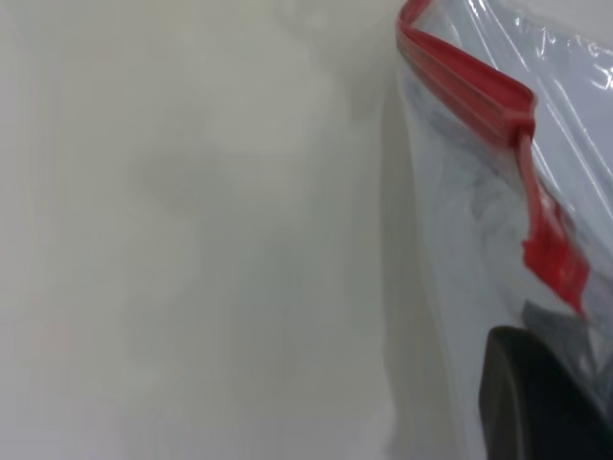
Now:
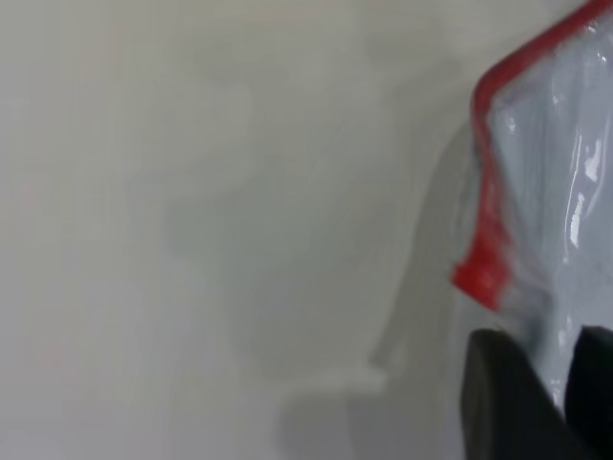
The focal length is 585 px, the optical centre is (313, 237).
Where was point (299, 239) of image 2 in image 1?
[195, 369]
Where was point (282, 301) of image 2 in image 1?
[183, 442]
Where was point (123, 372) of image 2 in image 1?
out of view
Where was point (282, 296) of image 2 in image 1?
[182, 436]
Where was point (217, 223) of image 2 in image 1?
[108, 368]
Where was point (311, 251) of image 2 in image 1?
[209, 381]
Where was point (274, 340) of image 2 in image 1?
out of view
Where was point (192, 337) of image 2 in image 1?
out of view
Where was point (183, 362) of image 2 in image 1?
out of view
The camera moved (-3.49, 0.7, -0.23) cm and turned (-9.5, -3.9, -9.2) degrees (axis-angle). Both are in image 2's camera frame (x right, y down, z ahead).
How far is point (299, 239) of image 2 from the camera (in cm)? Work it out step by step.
Match in image 1: (195, 369)
Lens distortion: small
Corrected for the turn = (195, 369) rotated by (9.5, 3.9, 9.2) degrees = (227, 253)
Parallax in x = 227 - 299 = -72 px
Pixels from centre = 227 - 313 = -86 px
Depth = (focal length × move right - pixels from centre × move ahead) / parallax = (585 × (-3.49) - (-86) × (-0.23)) / (-72) = (-2041.65 - 19.78) / (-72) = -2061.43 / (-72) = 28.6 cm
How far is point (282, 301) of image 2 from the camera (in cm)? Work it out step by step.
Match in image 1: (183, 442)
Lens distortion: small
Corrected for the turn = (183, 442) rotated by (9.5, 3.9, 9.2) degrees = (207, 318)
Parallax in x = 207 - 282 = -75 px
Pixels from centre = 207 - 313 = -106 px
Depth = (focal length × move right - pixels from centre × move ahead) / parallax = (585 × (-3.49) - (-106) × (-0.23)) / (-75) = (-2041.65 - 24.38) / (-75) = -2066.03 / (-75) = 27.5 cm
